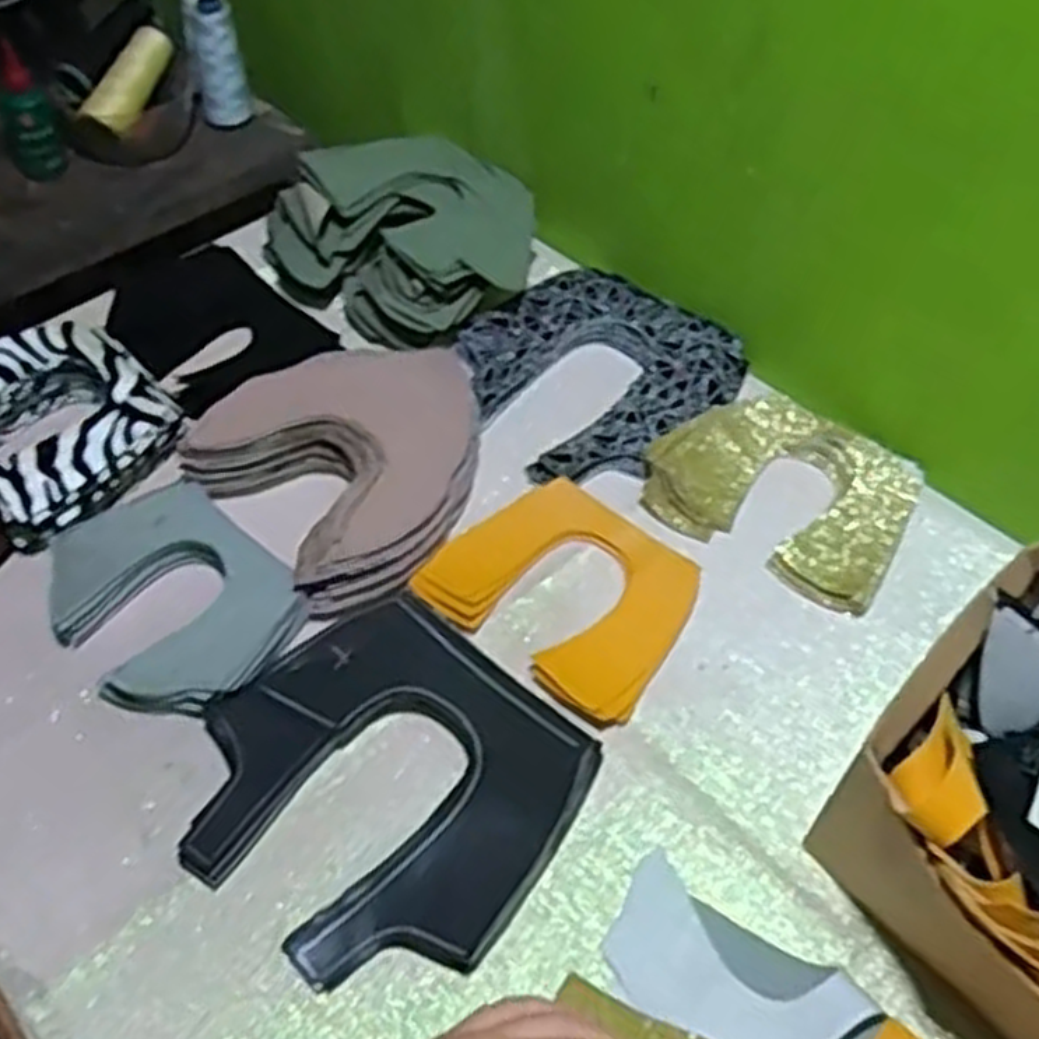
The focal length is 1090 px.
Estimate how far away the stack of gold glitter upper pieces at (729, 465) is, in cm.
71.2
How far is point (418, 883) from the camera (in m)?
0.559
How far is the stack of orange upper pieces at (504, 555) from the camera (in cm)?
66.3
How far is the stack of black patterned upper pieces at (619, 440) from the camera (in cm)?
78.3
